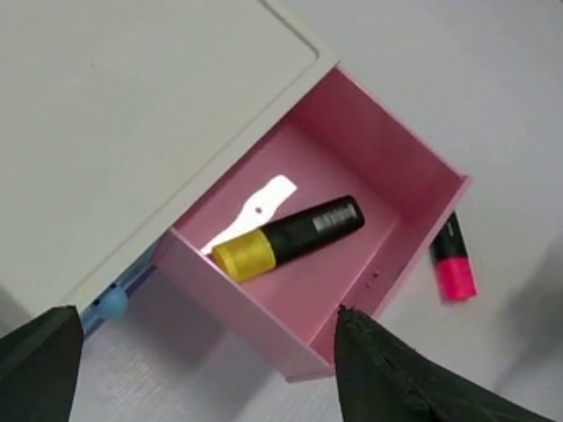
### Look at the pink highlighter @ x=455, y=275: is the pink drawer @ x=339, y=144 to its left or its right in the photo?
left

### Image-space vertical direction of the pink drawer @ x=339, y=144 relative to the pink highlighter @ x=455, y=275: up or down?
up

